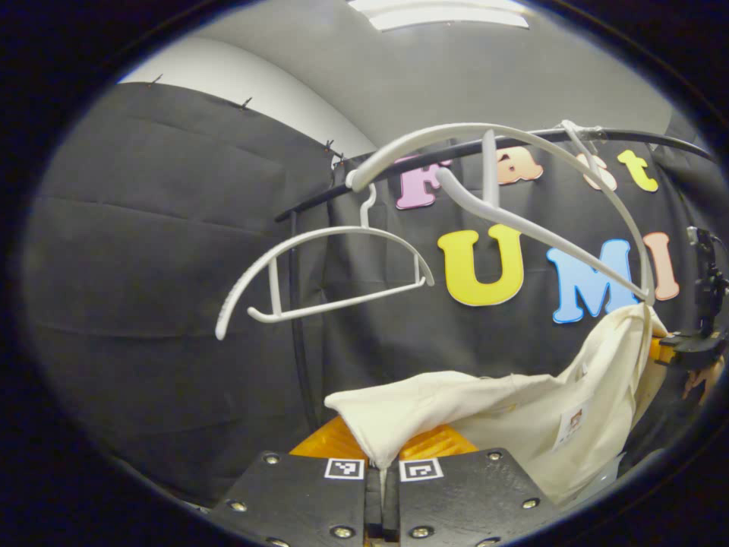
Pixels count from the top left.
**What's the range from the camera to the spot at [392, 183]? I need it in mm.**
1105 millimetres

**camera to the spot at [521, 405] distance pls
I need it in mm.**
115 millimetres

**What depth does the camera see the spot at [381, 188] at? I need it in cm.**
112.7 centimetres

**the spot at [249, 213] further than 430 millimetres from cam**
Yes

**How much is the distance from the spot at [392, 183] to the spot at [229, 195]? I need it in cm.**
74.4 centimetres

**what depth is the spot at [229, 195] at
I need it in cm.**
75.3 centimetres

